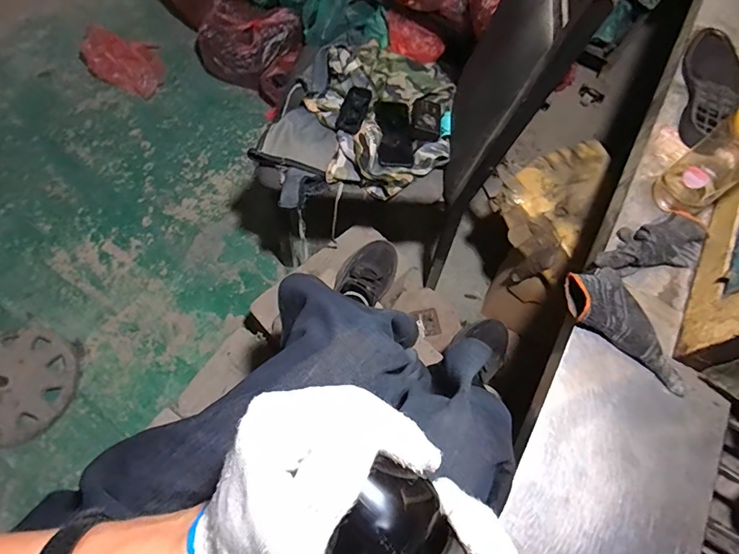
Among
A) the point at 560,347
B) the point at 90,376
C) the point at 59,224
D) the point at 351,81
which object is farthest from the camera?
the point at 59,224

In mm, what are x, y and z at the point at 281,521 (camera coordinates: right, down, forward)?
(-40, 112, 201)

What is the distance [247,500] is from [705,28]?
42.43 inches

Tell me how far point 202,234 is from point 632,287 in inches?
44.93

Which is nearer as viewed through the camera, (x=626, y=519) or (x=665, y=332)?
(x=626, y=519)

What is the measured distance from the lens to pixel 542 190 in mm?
985

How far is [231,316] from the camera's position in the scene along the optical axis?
4.150 feet

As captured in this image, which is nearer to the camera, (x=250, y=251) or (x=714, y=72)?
(x=714, y=72)

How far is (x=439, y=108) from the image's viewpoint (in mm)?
1013

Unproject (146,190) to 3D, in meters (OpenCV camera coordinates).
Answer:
(-0.694, -0.271, 1.370)

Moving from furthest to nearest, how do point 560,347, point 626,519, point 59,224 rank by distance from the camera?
point 59,224 → point 560,347 → point 626,519

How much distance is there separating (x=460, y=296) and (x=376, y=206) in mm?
370

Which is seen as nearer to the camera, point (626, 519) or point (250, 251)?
point (626, 519)

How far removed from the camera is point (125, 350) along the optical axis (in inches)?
46.17

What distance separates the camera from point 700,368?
540 millimetres

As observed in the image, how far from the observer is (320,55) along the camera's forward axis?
3.440 ft

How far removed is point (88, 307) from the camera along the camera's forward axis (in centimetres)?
120.8

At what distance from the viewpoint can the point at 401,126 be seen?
1614mm

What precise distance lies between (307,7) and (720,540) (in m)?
1.668

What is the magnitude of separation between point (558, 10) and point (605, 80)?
1.221m

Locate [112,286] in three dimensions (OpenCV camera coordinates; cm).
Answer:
(-72.2, 2.5, 123.7)

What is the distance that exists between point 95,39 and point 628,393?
1816 millimetres

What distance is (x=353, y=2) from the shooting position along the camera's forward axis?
144.6cm
